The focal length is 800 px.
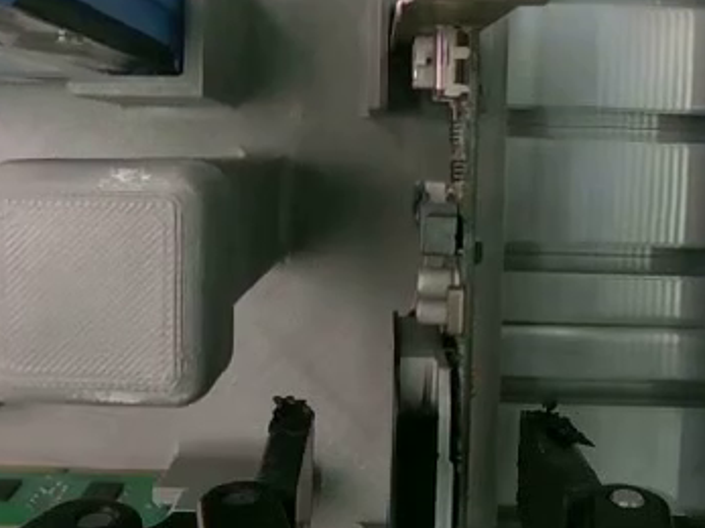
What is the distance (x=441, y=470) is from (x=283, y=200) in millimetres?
99

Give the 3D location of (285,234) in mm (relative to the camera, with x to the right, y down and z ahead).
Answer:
(-19, -9, 233)

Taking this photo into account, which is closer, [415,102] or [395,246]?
[415,102]

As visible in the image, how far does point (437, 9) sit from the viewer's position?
0.119 metres

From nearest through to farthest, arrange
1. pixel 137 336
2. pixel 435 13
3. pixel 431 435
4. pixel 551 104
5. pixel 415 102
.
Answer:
1. pixel 137 336
2. pixel 435 13
3. pixel 431 435
4. pixel 415 102
5. pixel 551 104

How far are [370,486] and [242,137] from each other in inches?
4.33

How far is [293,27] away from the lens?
0.225 meters

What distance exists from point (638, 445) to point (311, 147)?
0.133 m

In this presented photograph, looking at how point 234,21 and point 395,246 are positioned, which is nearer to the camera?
point 234,21

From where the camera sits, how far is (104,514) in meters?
0.102

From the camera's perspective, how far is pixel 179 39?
0.191m

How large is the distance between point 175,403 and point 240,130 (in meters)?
0.143

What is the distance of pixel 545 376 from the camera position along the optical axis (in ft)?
0.795

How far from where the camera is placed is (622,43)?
0.744 ft

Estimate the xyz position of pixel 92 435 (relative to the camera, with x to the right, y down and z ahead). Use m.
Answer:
(-0.077, 0.050, 0.245)

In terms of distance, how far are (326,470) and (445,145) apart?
102 millimetres

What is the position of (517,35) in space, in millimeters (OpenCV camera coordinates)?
(48, -67, 228)

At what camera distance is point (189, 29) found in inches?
7.43

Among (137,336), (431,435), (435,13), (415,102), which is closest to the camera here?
(137,336)

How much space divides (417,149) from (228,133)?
55 mm

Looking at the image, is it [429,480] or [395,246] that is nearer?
[429,480]

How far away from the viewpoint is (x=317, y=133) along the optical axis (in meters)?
0.229

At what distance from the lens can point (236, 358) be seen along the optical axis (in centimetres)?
24.0
